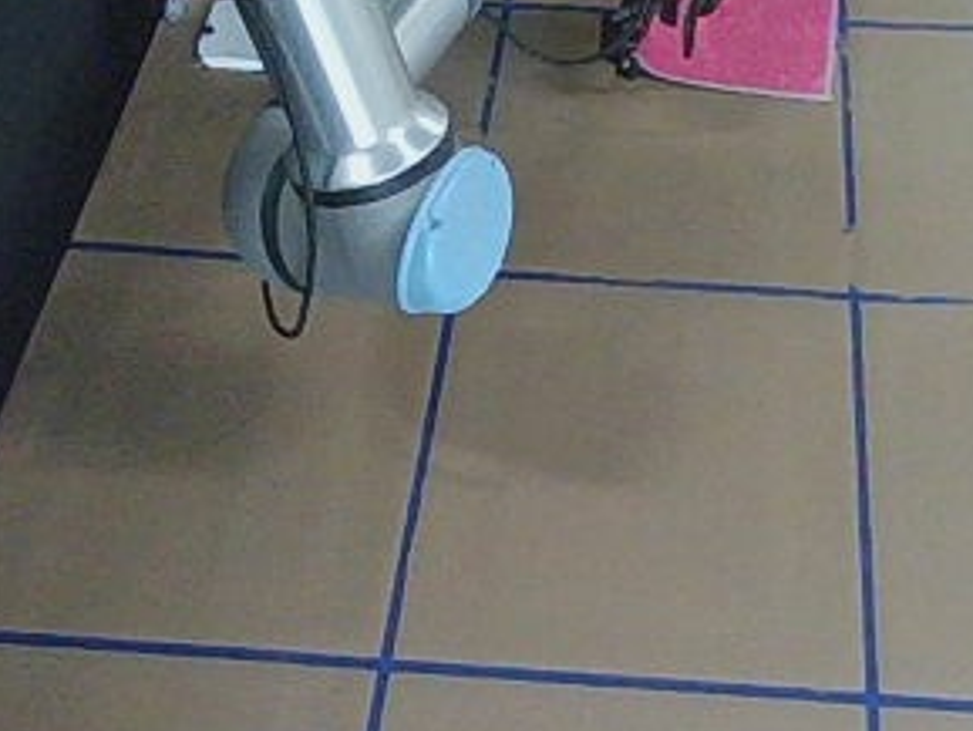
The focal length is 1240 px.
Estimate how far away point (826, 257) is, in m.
1.265
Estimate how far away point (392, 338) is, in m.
1.204
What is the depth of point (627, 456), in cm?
113.3
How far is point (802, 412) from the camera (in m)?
1.161
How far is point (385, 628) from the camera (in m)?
1.037
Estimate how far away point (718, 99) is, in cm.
139.0
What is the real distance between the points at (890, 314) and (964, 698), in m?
0.381
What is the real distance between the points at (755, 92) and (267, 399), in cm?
62.8
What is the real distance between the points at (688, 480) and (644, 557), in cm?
8.6
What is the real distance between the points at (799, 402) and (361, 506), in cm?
41.4
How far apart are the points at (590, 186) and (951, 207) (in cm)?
38.2
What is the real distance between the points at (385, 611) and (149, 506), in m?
0.241
